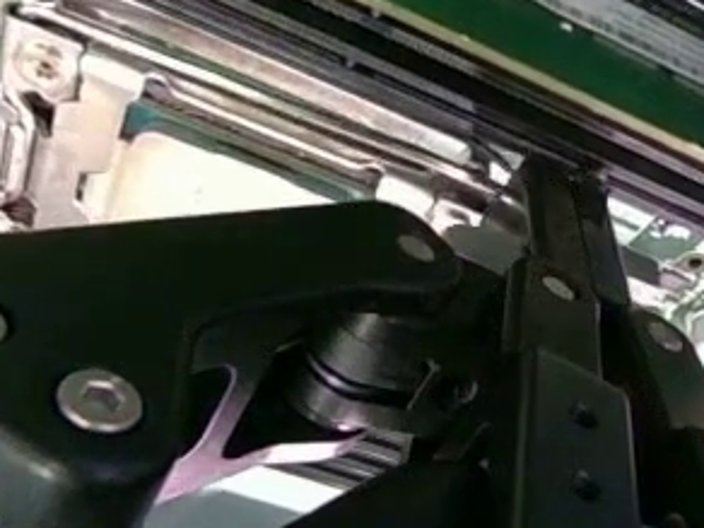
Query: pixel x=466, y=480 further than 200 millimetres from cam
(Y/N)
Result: N
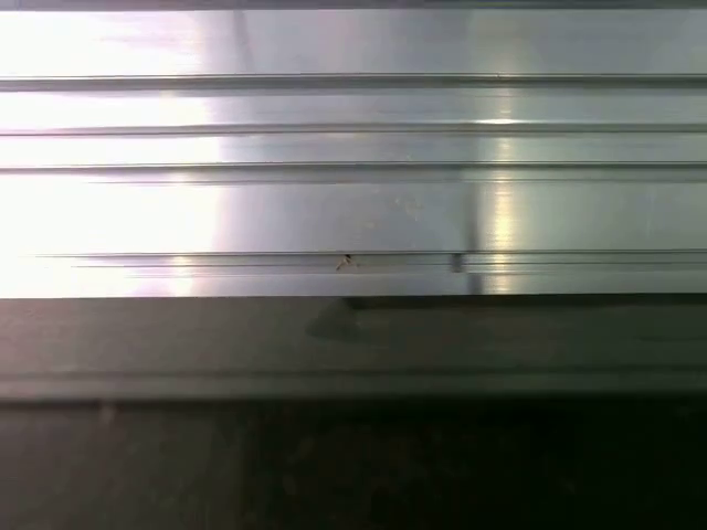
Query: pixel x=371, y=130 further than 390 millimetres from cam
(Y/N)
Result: N
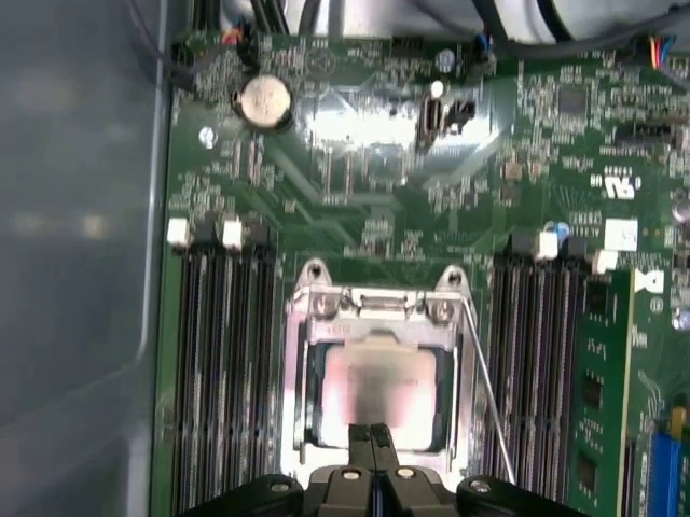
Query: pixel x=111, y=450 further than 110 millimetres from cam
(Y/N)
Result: Y
